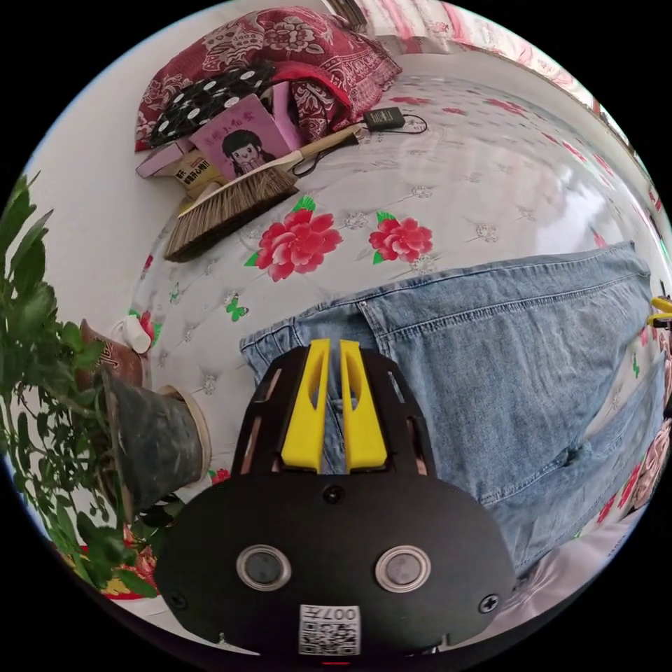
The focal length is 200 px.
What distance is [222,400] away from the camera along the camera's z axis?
335mm

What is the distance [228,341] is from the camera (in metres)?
0.356

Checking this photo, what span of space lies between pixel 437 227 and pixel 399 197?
0.105m

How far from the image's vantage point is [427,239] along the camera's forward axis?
11.32 inches

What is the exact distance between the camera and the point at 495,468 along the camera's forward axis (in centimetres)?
18.0

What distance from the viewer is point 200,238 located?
39.2 centimetres

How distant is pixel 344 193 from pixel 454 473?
21.04 inches

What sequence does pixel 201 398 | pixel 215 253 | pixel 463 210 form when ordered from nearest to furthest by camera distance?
pixel 463 210 < pixel 201 398 < pixel 215 253

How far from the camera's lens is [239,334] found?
1.149 ft

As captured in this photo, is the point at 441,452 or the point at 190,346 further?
the point at 190,346

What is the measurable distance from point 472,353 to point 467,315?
0.183 feet

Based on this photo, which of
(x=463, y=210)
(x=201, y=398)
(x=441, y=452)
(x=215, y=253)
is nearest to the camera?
(x=441, y=452)

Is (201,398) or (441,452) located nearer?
(441,452)

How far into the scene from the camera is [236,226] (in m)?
0.415

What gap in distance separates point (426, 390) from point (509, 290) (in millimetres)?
210

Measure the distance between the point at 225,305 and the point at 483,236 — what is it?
0.519 metres

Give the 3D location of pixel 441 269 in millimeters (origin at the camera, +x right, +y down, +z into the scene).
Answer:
(159, -110, 272)

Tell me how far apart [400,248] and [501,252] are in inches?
7.24

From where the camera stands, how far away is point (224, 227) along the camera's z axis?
398 mm

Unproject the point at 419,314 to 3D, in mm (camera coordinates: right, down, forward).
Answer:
(114, -37, 264)

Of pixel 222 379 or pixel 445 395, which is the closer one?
pixel 445 395

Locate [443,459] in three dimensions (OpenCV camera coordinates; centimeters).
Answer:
(13.8, 15.7, 21.1)

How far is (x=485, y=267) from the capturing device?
25.2 cm
